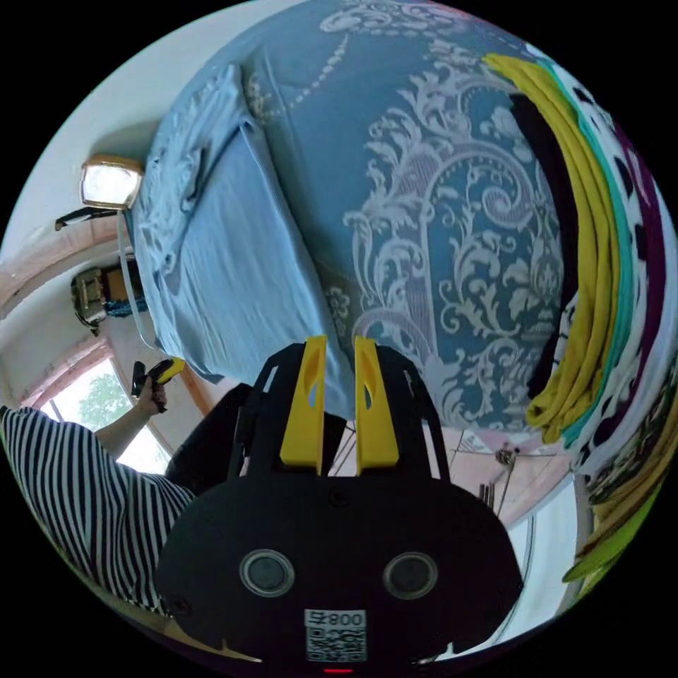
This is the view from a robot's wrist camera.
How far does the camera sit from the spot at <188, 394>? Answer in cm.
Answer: Approximately 307.5 centimetres.
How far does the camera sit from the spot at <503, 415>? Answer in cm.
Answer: Approximately 20.2 centimetres.
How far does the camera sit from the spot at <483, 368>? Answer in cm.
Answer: Approximately 19.5 centimetres.
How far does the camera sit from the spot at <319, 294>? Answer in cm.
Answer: Approximately 24.9 centimetres.
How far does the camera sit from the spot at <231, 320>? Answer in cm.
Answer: Approximately 38.2 centimetres.
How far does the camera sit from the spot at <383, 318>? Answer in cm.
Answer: Approximately 23.3 centimetres.
